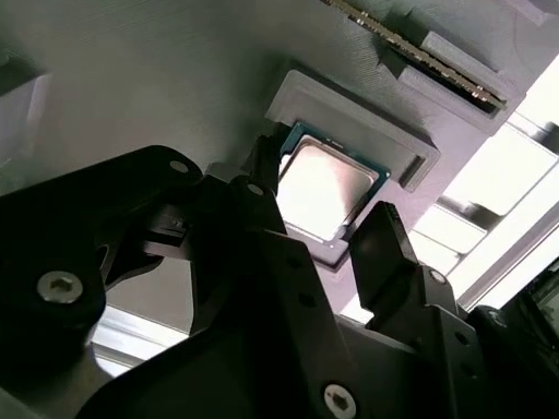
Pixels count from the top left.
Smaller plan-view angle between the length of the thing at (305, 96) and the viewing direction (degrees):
66
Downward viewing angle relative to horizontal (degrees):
58
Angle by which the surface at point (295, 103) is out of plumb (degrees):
80
